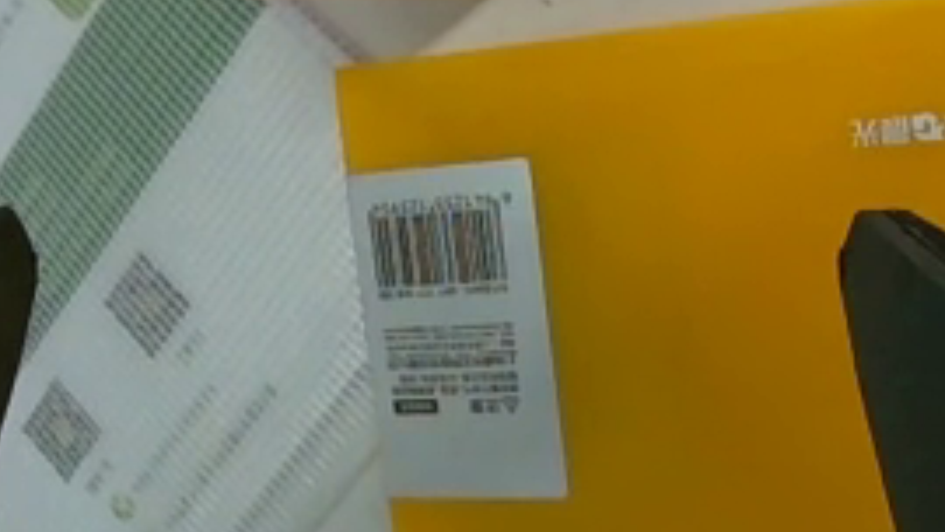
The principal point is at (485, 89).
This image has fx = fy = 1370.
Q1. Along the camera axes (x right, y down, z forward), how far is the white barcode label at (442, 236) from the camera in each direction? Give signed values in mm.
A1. -9, 31, 284

